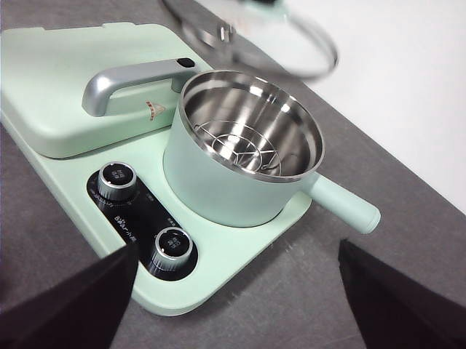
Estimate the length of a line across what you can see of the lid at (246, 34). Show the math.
Actual size ≈ 31.9 cm
Edges: (183, 28), (333, 44)
Size in the image = √((333 − 183)² + (44 − 28)²) = 151 px
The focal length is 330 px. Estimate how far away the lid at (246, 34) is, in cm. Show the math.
Distance = focal length × actual size / size in the image = 330 × 31.9 / 151 = 69.7 cm
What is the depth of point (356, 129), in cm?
69.6
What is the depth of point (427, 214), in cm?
58.6
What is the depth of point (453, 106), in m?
0.579
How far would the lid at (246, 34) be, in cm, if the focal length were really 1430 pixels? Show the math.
Distance = focal length × actual size / size in the image = 1430 × 31.9 / 151 = 302.1 cm
